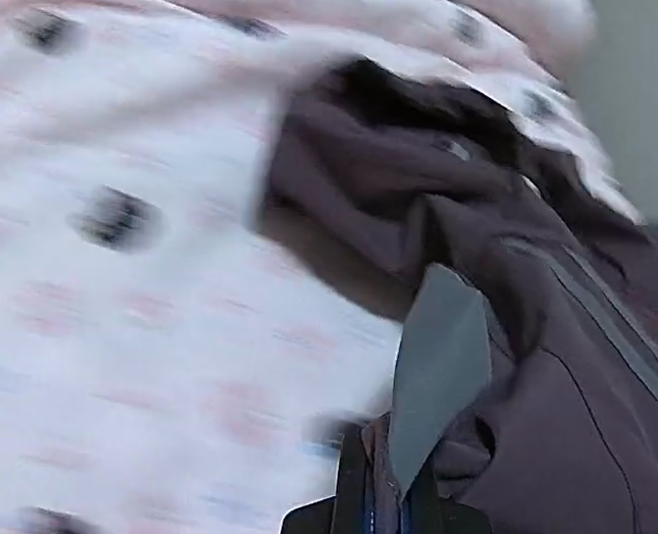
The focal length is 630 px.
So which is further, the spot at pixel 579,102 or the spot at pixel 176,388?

the spot at pixel 579,102

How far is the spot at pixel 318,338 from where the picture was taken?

29.1 centimetres

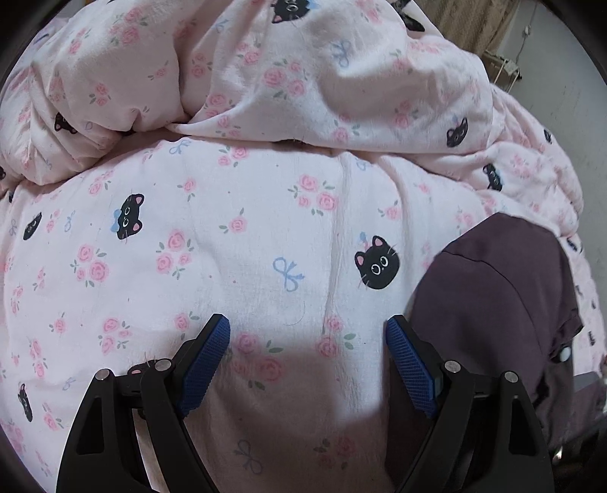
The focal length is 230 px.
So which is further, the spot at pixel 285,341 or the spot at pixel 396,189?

the spot at pixel 396,189

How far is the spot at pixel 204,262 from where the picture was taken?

11.9 centimetres

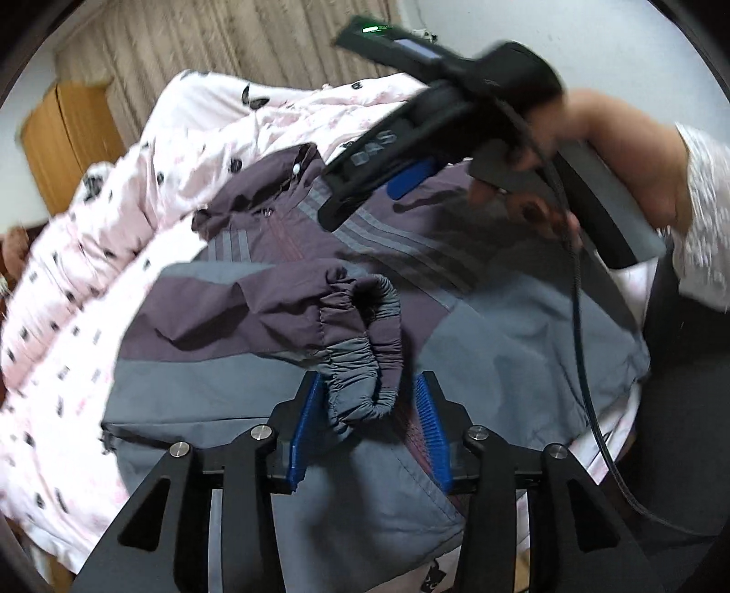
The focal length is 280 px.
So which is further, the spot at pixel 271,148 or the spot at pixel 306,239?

the spot at pixel 271,148

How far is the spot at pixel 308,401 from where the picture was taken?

9.5 centimetres

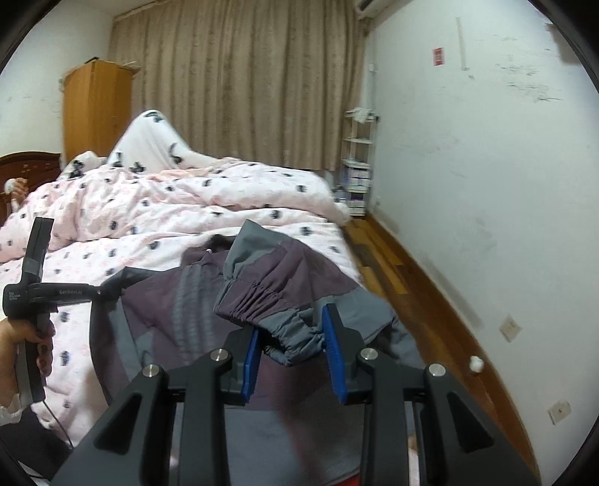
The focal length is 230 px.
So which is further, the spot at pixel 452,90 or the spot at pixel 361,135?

the spot at pixel 361,135

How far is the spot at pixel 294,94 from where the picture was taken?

176.1 centimetres

